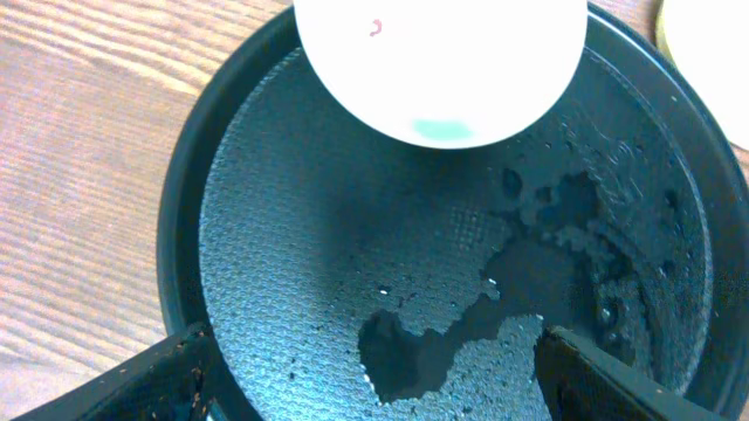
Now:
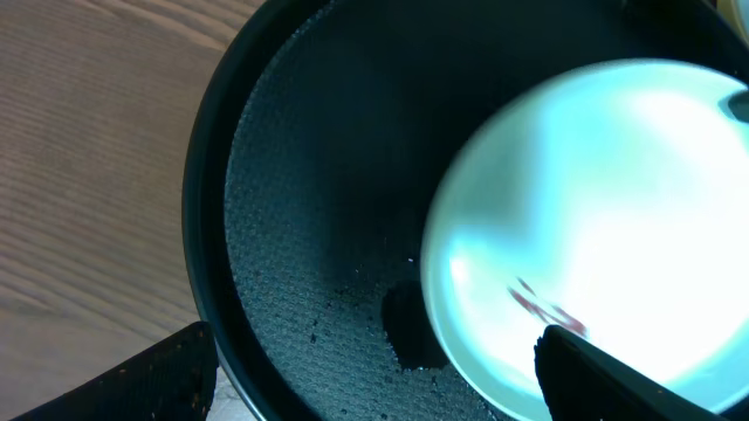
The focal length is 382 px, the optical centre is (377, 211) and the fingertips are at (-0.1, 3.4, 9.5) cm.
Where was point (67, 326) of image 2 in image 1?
[39, 373]
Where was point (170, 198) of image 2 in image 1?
[145, 238]
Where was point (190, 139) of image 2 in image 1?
[167, 167]
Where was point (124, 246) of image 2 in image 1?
[98, 288]
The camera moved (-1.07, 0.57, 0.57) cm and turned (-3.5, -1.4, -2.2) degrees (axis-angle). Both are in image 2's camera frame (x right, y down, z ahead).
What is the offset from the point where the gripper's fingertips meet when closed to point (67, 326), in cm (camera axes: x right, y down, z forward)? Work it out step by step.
Match in image 1: (39, 373)
Lens distortion: small, but there's too little parallax to triangulate reliably
Depth by eye ≈ 21.3 cm
Right of the camera ≈ -17.6 cm
Down from the camera ≈ 6.6 cm
Offset = (right, down, depth) − fingertips = (-17.6, 6.6, 21.3) − (-0.1, 3.4, 9.5) = (-17.5, 3.2, 11.8) cm
Is that point where the fingertips would close? no
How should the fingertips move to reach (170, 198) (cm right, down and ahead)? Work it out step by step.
Match in image 1: (145, 238)
Lens distortion: small
Without the rotation = (145, 238) rotated by (3.5, 1.4, 2.2) degrees = (158, 206)
Disparity in x = 158 − 170 = -12 px
Pixels from centre = 158 − 377 = -219 px
Depth = (focal length × move right − pixels from centre × move ahead) ÷ disparity = (382 × (-1.07) − (-219) × 0.57) ÷ (-12) = (-408.74 − (-124.83)) ÷ (-12) = -283.91 ÷ (-12) = 23.7 cm
Right of the camera ≈ -13.0 cm
Down from the camera ≈ -0.8 cm
Offset = (right, down, depth) − fingertips = (-13.0, -0.8, 23.7) − (-0.1, 3.4, 9.5) = (-12.9, -4.2, 14.2) cm
Is that point where the fingertips would close? no
